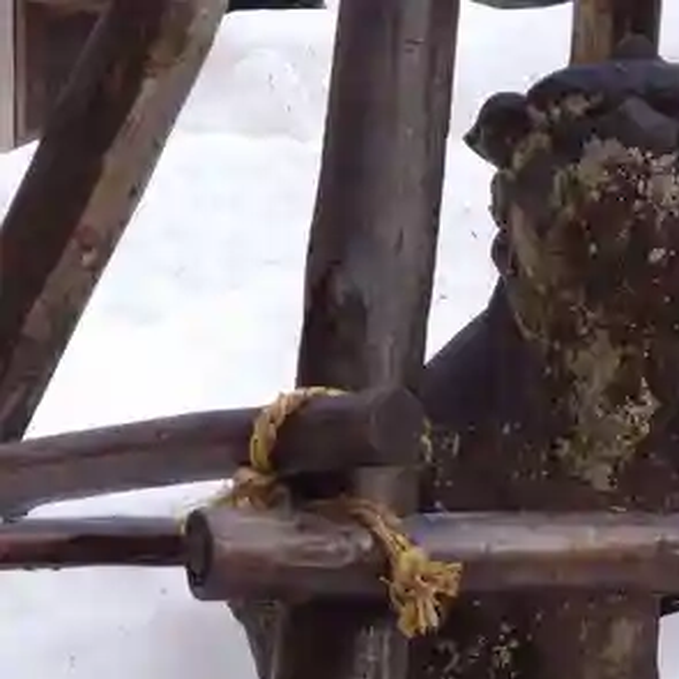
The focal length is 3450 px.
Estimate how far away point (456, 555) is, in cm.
289.5
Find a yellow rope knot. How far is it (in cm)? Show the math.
Pixel: (376, 519)
Edge pixels: (252, 431), (443, 611)
Size in pixels = √((443 − 252)² + (611 − 431)²) = 262 px
Real size ≈ 21.8 cm
Depth = focal length × real size / size in pixels = 3450 × 21.8 / 262 = 287.1 cm
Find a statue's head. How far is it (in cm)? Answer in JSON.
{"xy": [631, 182], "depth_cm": 313.4}
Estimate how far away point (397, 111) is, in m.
3.068
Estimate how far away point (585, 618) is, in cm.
323.0
